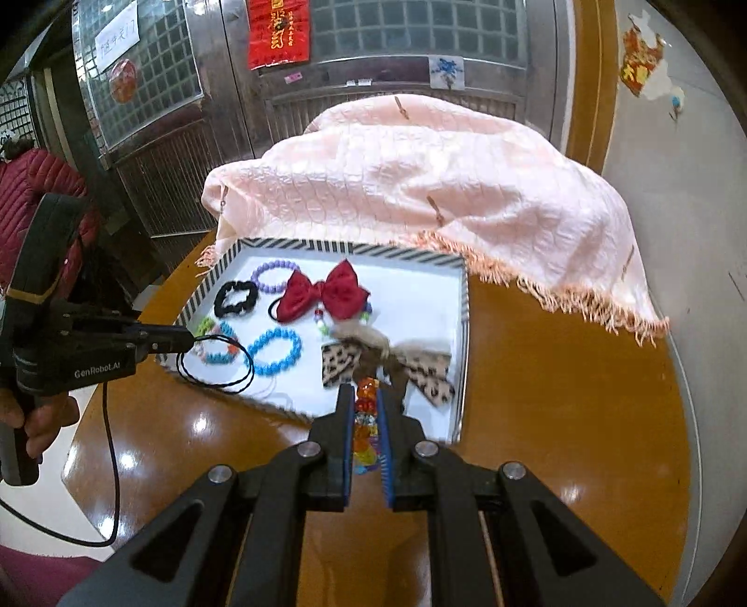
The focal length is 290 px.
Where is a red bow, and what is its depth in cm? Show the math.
Location: (341, 293)
Edges: (278, 303), (360, 286)
Size in pixels = √((360 − 278)² + (303 − 286)²) = 84 px
True size ≈ 9.8 cm
Depth = focal length × true size ÷ size in pixels = 290 × 9.8 ÷ 84 = 33.8 cm
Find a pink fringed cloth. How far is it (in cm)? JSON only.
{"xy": [421, 171], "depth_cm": 38.9}
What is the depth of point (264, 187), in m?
0.423
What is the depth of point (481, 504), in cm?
6.2
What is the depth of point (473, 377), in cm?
26.6
